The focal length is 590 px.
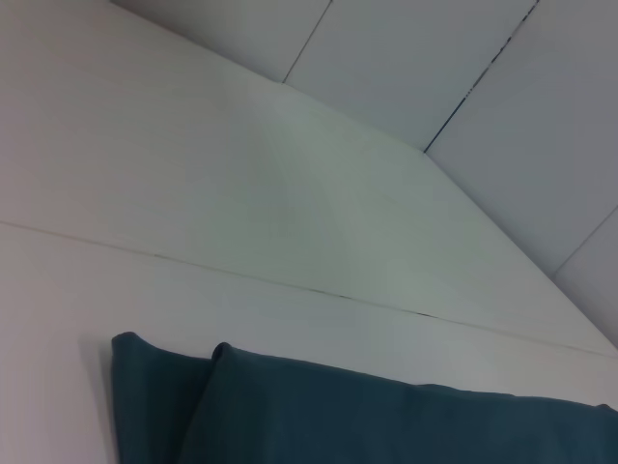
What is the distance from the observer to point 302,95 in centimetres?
103.9

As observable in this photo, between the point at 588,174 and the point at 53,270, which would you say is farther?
the point at 588,174

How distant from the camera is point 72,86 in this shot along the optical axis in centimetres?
54.9

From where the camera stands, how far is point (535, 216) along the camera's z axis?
3.487ft

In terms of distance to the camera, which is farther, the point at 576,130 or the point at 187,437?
the point at 576,130

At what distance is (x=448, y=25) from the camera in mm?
1078

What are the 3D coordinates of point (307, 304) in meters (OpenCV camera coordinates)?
(0.004, 0.054, 0.470)

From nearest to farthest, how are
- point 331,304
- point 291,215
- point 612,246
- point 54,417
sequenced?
point 54,417 < point 331,304 < point 291,215 < point 612,246

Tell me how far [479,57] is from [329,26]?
34.3 cm

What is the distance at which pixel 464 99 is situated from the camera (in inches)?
47.72

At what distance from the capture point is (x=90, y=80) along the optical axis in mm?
581

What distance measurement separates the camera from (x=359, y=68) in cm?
106.3

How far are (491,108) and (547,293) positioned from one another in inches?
16.58

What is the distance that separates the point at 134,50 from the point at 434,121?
2.252 feet

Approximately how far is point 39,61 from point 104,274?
292 millimetres

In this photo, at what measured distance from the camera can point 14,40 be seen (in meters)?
0.557

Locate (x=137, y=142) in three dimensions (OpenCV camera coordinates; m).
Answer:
(-0.148, -0.084, 0.531)

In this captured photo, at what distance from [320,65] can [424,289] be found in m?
0.536

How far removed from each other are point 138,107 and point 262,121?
227mm

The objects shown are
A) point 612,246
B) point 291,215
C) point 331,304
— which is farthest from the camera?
point 612,246

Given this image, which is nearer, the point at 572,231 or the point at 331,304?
the point at 331,304

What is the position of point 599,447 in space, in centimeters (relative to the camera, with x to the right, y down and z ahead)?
(27.1, 19.3, 54.2)

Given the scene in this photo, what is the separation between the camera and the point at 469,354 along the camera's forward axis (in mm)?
569
